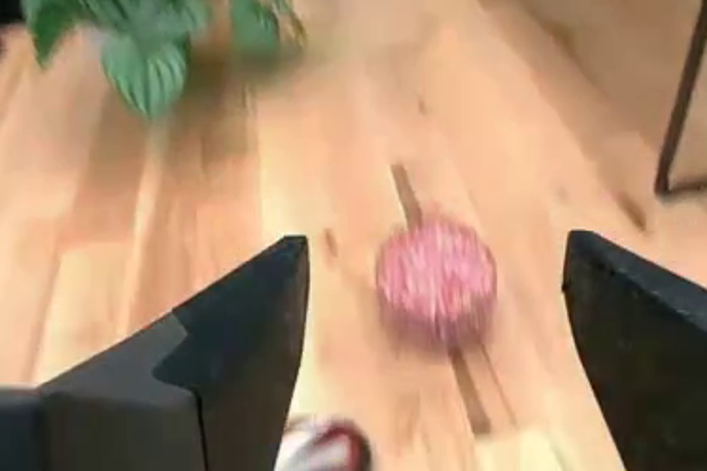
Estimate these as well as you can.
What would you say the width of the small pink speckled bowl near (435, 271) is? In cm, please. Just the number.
5.9
